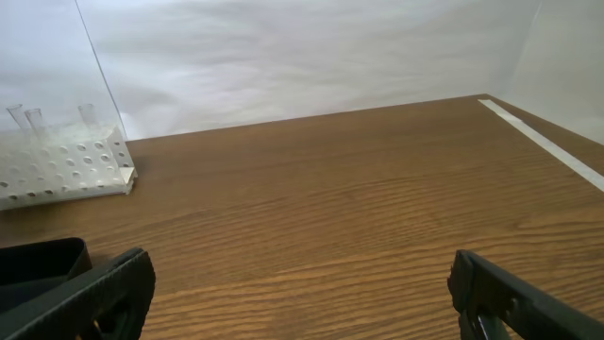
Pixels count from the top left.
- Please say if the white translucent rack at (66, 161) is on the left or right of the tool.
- Left.
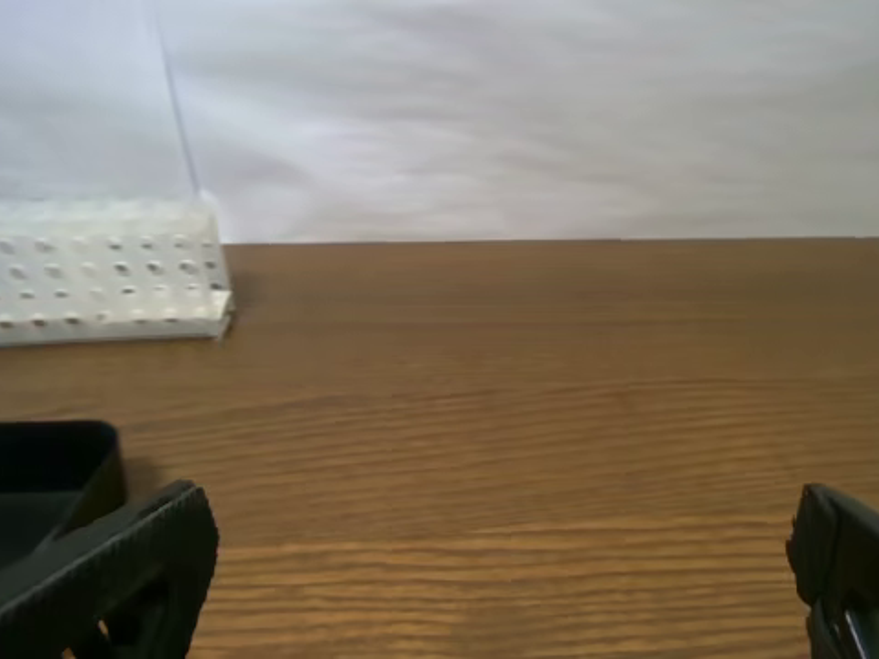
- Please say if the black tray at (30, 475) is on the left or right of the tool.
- Left.
